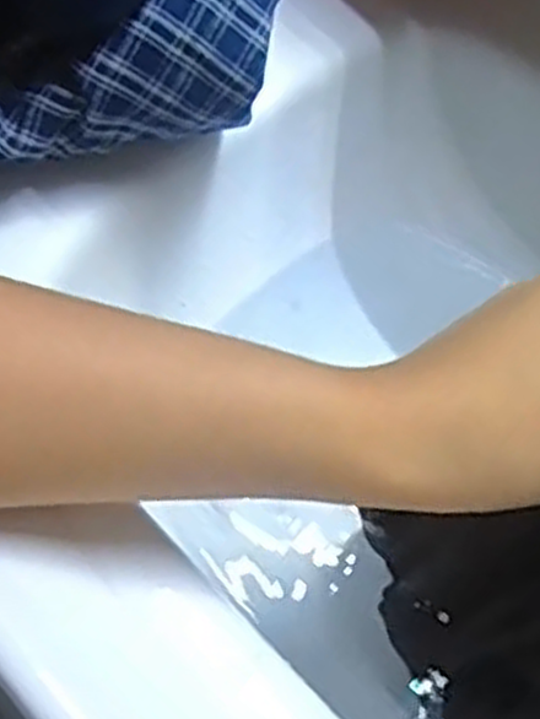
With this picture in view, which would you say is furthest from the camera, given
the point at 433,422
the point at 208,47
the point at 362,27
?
the point at 362,27

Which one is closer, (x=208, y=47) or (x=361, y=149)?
(x=208, y=47)

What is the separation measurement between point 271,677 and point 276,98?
25.0 centimetres

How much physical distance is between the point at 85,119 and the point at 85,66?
0.019 meters

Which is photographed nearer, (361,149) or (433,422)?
(433,422)

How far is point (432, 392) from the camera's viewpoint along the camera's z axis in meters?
0.263

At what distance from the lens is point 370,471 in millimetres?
258

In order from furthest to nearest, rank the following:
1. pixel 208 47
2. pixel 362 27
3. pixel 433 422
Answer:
pixel 362 27, pixel 208 47, pixel 433 422

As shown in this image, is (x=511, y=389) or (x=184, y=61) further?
(x=184, y=61)

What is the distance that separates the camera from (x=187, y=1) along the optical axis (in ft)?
1.023

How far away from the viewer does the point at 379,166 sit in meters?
0.478

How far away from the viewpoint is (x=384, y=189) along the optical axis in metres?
0.484

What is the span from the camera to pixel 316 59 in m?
0.424

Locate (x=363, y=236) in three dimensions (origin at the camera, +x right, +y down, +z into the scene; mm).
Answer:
(49, -65, 493)

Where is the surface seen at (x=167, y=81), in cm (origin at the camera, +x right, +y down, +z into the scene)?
(-3.6, -9.8, 32.2)

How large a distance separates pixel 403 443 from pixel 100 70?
16.4cm

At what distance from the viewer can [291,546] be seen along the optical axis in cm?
42.5

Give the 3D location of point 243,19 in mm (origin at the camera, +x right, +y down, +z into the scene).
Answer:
(-9, -118, 319)

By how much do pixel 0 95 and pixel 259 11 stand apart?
0.317 feet

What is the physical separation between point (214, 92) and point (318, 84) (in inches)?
4.34

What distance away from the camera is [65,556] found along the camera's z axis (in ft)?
0.884

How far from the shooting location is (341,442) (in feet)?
0.835

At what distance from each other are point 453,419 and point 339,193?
249mm
